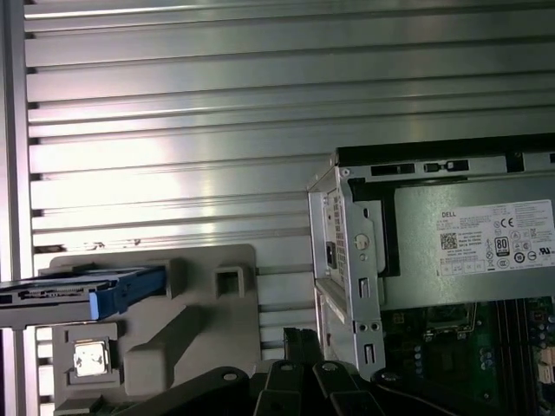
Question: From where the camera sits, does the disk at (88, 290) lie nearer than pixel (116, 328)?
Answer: Yes.

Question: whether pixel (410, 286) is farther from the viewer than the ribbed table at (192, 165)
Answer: No.

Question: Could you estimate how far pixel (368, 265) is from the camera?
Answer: 19.9 centimeters.

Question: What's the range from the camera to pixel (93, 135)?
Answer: 37.5 centimeters.

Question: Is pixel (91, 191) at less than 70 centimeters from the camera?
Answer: Yes.

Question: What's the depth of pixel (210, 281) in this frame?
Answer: 36.4 centimeters.

